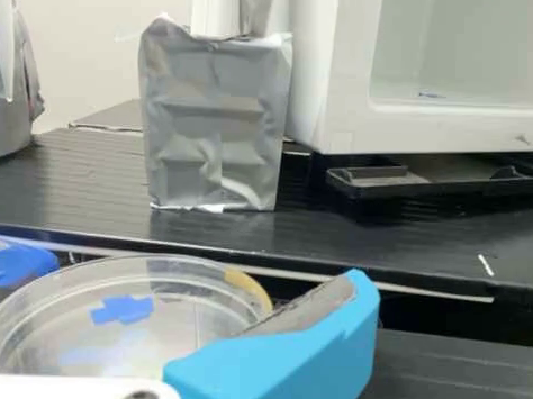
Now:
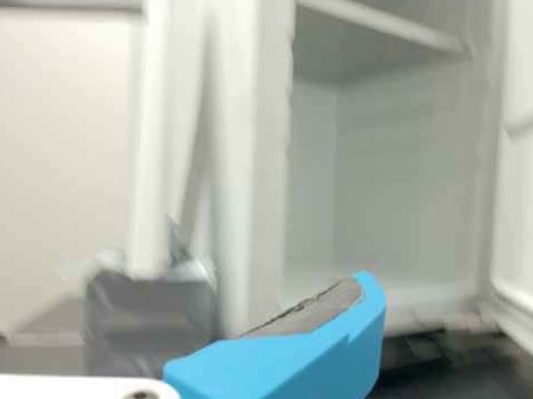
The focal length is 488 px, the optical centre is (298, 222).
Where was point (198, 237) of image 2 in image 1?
[273, 13]
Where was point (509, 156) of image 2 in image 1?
out of view
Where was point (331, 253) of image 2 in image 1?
[419, 70]
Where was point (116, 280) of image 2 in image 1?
[177, 41]
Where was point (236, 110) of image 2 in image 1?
out of view
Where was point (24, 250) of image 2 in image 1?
[88, 50]
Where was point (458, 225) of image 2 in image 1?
out of view
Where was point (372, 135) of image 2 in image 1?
out of view
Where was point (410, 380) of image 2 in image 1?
[505, 206]
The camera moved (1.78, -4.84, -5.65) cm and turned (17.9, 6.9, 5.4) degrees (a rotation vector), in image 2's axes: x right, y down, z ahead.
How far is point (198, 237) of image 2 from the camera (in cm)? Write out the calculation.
Match in image 1: (273, 13)
Lens distortion: small
With the camera's turn undone = (273, 13) rotated by (-17.9, -6.9, -5.4) degrees = (206, 181)
Parallax in y = 181 - 237 = -56 px
Pixels from centre = 181 - 222 = -41 px
Depth = (focal length * move down - pixels from centre * move ahead) / parallax = (488 * (-4.84) - (-41) * (-5.65)) / (-56) = (-2361.92 - 231.65) / (-56) = -2593.57 / (-56) = 46.3 cm
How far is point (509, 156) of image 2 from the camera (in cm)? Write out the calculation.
Match in image 1: out of view, so can't triangulate
Depth ~ 51.1 cm
